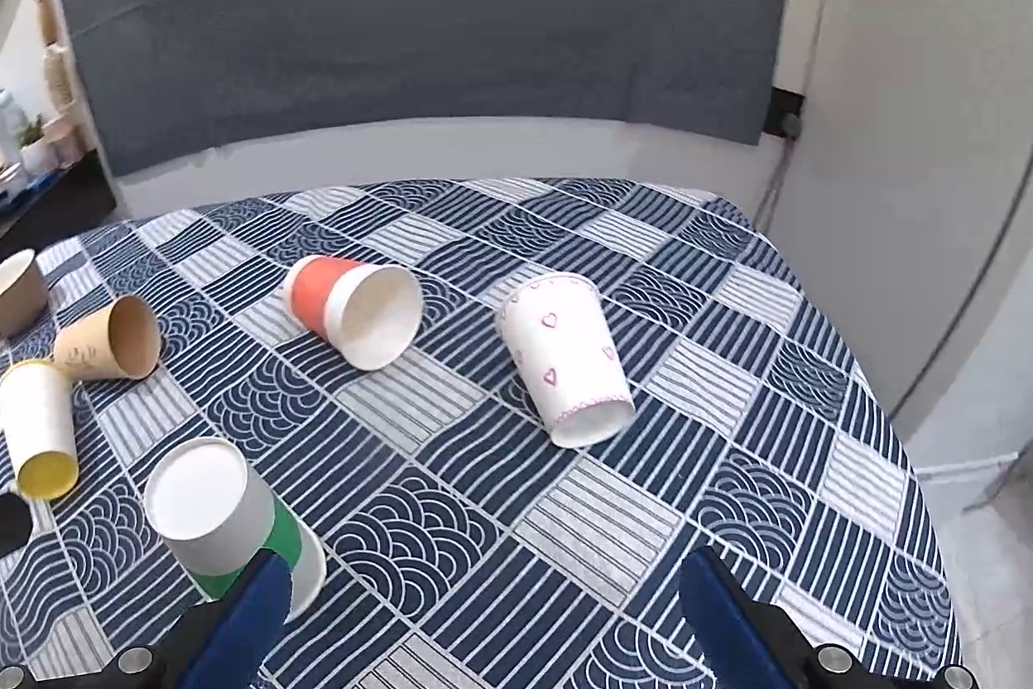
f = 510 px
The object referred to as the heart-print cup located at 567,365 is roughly 108 mm long.
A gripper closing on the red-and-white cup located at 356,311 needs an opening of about 62 mm.
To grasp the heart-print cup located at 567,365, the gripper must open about 60 mm.
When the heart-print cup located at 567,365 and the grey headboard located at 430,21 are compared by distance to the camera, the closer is the heart-print cup.
